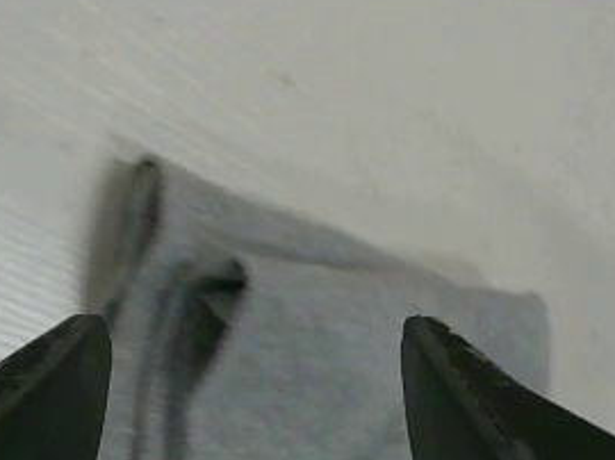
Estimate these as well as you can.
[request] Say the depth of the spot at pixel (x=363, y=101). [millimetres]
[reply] about 341mm
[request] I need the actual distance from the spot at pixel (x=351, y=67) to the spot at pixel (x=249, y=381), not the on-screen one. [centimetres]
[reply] about 13.3cm
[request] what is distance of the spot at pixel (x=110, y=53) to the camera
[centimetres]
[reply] about 26.0cm
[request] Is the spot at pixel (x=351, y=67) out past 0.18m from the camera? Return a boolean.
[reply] true
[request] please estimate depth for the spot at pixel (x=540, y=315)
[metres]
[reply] about 0.380m
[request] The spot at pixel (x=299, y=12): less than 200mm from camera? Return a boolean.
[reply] false
